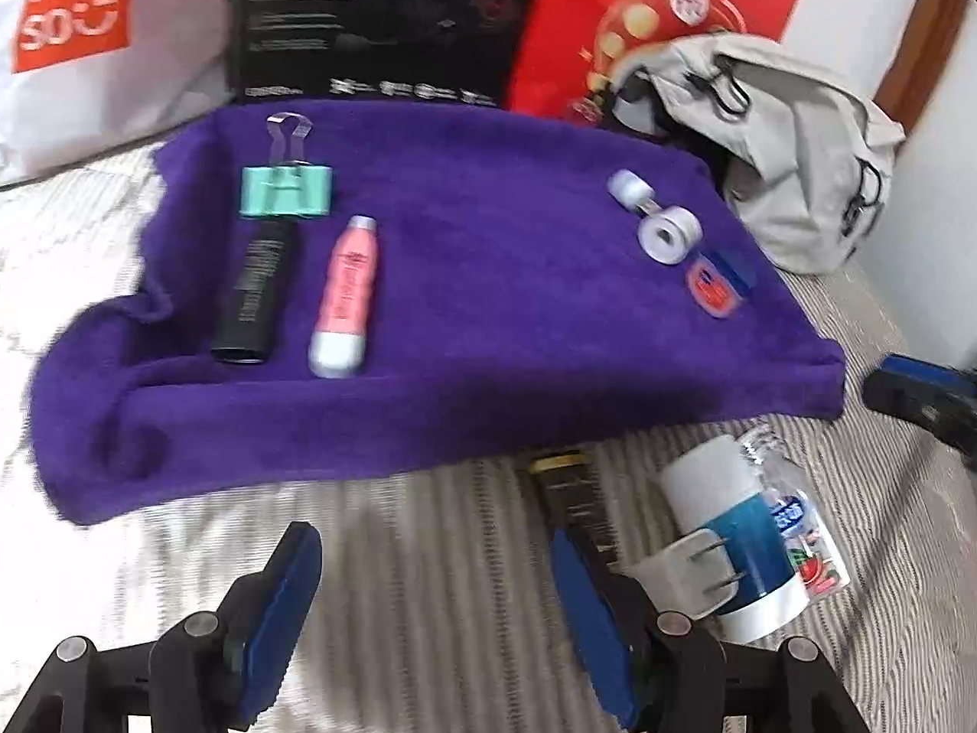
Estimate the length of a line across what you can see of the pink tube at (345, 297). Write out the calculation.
True size ≈ 2.0 cm
Opposite edges: (322, 292), (371, 303)
Size in the image = √((371 - 322)² + (303 - 292)²) = 50 px
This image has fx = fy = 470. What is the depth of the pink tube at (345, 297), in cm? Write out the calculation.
Depth = focal length · true size / size in the image = 470 · 2.0 / 50 = 18.8 cm
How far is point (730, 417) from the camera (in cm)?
19.5
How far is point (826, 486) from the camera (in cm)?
19.2
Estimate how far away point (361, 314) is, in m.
0.17
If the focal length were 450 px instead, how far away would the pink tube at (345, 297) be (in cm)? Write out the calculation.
Depth = focal length · true size / size in the image = 450 · 2.0 / 50 = 18.0 cm
